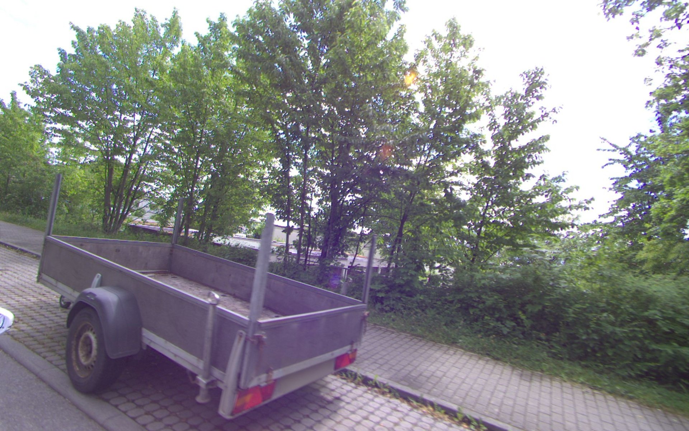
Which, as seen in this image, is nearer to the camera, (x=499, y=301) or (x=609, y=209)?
(x=499, y=301)

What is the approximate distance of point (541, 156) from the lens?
699 centimetres

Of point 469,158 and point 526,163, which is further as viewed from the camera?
point 469,158

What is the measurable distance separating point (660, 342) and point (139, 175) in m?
14.2

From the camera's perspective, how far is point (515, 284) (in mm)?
5693

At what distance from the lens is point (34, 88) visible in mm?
11725

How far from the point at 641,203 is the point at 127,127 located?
24.2m

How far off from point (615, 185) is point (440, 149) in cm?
1885

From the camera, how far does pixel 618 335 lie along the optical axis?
4.90 m

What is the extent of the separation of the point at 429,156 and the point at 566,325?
4054 mm

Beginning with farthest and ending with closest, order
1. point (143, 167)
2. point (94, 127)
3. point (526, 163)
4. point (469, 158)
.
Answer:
point (143, 167), point (94, 127), point (469, 158), point (526, 163)

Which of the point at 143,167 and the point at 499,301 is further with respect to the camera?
the point at 143,167

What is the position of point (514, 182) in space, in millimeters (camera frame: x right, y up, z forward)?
(3975, 977, 8368)

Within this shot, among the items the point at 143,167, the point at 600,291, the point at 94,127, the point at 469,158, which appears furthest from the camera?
the point at 143,167

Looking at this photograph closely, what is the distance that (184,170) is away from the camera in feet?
35.5

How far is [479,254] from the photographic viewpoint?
761cm

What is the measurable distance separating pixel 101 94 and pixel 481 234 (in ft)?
39.2

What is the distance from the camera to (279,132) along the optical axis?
887 cm

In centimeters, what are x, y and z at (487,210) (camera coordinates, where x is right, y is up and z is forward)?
(327, 33, 820)

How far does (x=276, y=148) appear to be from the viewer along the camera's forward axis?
27.4ft

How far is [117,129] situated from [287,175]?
6.23 metres

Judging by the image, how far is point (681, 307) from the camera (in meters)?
4.66

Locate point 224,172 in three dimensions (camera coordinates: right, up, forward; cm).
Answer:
(-347, 145, 1015)
